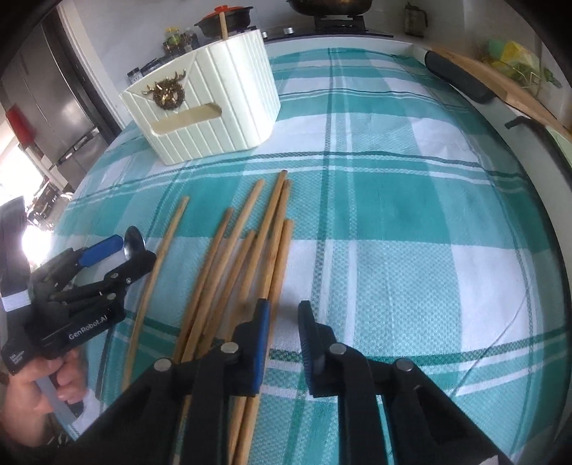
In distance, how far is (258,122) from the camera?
20.4 centimetres

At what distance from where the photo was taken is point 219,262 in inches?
6.16

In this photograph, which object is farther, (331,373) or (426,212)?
(426,212)

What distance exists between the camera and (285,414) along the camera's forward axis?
0.328 ft

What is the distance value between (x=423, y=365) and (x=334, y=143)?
8.07 inches

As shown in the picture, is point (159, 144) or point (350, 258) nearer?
point (350, 258)

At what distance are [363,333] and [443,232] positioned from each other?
96mm

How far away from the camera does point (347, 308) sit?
0.408ft

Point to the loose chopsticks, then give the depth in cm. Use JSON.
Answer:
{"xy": [250, 243], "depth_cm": 16.0}

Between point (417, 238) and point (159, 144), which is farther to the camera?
point (159, 144)

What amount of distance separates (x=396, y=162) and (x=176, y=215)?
0.697 feet

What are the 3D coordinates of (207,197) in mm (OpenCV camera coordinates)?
(-72, -48, 198)

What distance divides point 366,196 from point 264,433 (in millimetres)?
181

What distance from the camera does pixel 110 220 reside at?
23.2 centimetres

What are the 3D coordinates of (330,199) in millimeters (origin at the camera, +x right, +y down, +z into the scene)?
(37, -37, 166)

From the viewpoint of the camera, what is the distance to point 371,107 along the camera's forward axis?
22.5cm

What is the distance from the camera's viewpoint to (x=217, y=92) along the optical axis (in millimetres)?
161

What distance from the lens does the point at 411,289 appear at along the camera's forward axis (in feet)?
0.39
